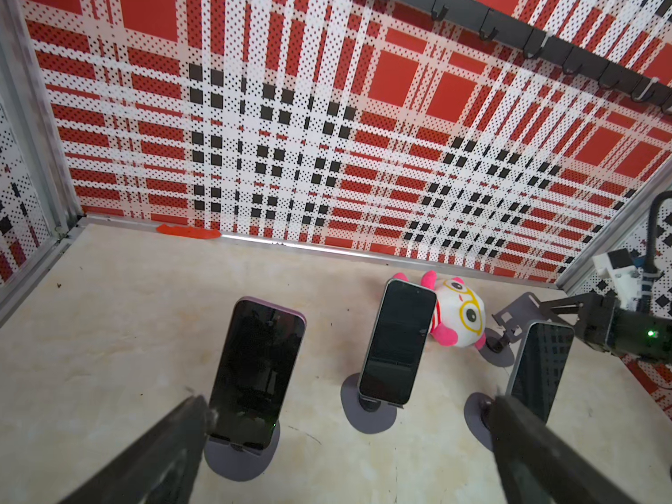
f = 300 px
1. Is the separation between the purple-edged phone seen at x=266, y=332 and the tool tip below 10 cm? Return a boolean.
false
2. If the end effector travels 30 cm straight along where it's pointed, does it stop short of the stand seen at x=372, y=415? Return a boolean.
false
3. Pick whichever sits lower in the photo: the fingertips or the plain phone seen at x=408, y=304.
the fingertips
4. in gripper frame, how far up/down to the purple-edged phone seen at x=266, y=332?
down 113 mm
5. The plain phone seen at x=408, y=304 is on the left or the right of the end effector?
right
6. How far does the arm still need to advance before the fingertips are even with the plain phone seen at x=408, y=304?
approximately 248 mm
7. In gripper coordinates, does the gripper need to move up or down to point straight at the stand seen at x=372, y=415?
down
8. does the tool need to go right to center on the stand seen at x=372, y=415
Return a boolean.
true
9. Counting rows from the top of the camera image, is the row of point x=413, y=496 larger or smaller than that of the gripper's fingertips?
larger
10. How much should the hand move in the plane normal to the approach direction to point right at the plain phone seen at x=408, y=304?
right 81 mm, down 149 mm
